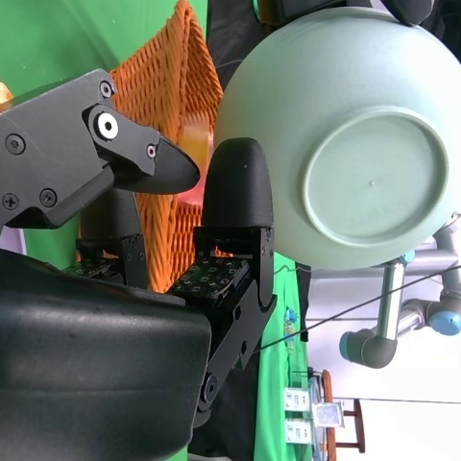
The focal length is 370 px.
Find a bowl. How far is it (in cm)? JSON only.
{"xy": [358, 106], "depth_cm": 21.8}
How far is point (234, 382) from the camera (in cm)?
79.7
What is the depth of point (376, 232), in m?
0.263
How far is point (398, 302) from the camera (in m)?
1.382
